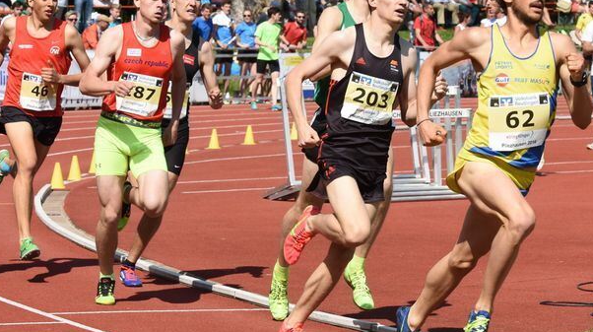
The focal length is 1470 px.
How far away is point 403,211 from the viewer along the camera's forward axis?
1508 centimetres

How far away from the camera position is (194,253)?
41.0 feet

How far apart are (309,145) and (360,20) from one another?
1.66 m

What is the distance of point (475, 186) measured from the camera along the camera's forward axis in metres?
7.36

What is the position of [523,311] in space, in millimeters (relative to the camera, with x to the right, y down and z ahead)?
(1494, 960, 9664)

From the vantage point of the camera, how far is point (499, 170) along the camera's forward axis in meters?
7.38

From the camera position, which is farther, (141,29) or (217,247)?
(217,247)

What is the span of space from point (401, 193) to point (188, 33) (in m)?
5.67

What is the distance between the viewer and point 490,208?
7.32 metres

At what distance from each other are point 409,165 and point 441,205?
14.8 feet

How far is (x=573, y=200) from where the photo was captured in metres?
15.8

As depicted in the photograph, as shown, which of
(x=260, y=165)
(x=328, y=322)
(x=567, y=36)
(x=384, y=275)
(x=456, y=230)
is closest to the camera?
(x=567, y=36)

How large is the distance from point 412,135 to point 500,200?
929cm

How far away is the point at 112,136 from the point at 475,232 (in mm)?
3286

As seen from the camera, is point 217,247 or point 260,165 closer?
point 217,247

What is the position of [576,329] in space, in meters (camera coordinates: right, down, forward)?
(1.73, 1.01, 9.06)

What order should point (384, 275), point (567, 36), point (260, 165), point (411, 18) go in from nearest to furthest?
1. point (567, 36)
2. point (384, 275)
3. point (260, 165)
4. point (411, 18)

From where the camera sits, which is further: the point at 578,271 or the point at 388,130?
the point at 578,271

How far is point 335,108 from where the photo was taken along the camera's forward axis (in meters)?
8.33

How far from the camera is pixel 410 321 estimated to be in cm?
750

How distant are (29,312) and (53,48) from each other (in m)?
2.53

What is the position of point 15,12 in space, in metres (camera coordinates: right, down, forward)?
(-5.37, -2.94, 28.15)

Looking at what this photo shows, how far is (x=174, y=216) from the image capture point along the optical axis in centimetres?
1489
